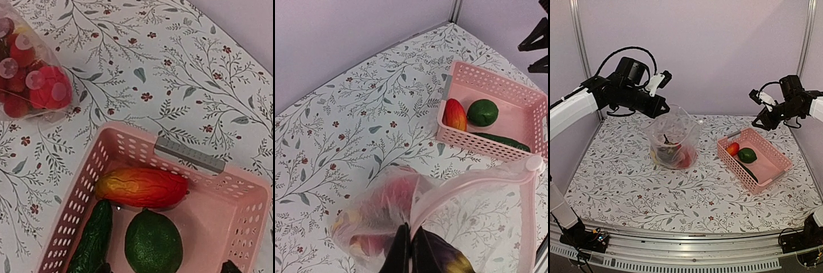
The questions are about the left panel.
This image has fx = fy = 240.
10 cm forward along the gripper axis — would that still leave it short of the red-orange pepper located at 141,186? Return a boolean.
True

Left or right of the claw is the red-orange pepper located at 141,186?
Left

Is the pink basket located at 247,214 located at the right of the gripper, in this picture? Return a boolean.
True

Is the tool tip closer to the round green fruit located at 153,245 or the long green cucumber located at 86,253?
The round green fruit

